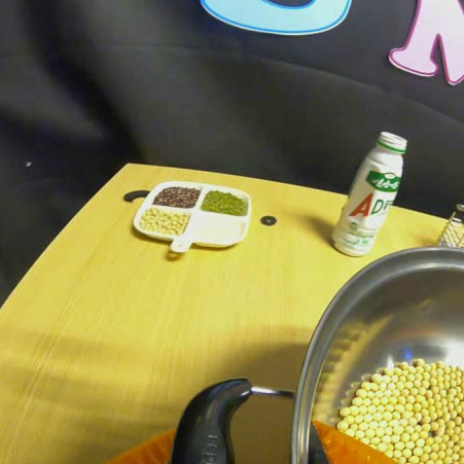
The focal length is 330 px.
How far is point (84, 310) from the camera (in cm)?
31.7
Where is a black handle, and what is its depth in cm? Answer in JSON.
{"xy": [202, 443], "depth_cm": 9.6}
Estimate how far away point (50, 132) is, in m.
0.524
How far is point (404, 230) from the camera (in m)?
0.570
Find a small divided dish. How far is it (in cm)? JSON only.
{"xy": [211, 229], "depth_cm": 44.0}
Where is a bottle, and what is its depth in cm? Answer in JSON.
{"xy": [376, 183], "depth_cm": 39.2}
